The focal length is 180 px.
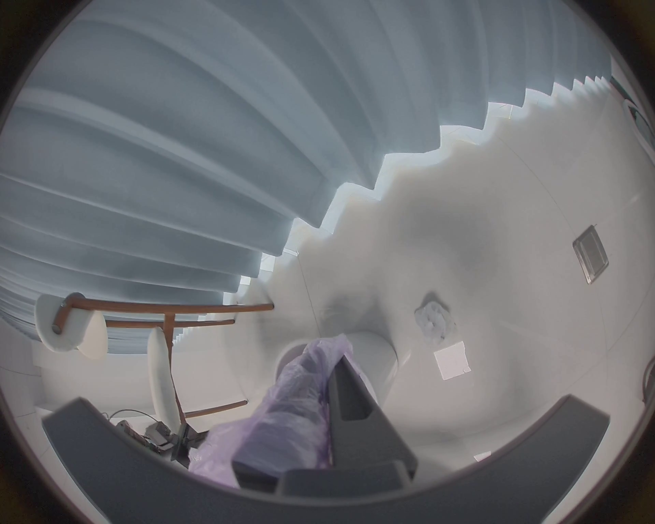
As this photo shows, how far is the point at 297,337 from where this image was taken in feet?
1.957

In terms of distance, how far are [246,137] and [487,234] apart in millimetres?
581

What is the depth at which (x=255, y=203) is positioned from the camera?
1.661 ft

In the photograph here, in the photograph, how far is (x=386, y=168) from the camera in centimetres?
50.3

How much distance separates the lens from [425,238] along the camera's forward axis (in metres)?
0.418

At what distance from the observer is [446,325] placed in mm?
293

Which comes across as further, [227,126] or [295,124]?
[295,124]

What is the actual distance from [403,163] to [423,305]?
0.415 meters

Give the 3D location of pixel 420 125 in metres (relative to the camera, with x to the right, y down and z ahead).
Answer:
(0.228, -0.333, 0.331)

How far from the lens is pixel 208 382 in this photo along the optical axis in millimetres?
975

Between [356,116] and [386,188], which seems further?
[386,188]

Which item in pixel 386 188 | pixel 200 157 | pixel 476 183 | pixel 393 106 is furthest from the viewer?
pixel 386 188

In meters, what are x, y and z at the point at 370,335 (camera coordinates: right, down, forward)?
(0.117, 0.188, 0.434)

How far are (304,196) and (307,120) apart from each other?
0.210m

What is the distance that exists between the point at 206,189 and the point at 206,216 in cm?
7.2

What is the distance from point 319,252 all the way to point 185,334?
5.387 feet

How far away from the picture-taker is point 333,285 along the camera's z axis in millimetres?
552

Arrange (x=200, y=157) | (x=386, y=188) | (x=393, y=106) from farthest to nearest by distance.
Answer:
(x=386, y=188)
(x=393, y=106)
(x=200, y=157)

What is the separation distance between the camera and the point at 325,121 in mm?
279

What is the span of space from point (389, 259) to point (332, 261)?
18.4cm

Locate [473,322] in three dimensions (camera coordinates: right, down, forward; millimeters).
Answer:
(340, 138, 322)

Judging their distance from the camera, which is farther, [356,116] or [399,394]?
[399,394]

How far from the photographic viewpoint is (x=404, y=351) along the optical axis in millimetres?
401
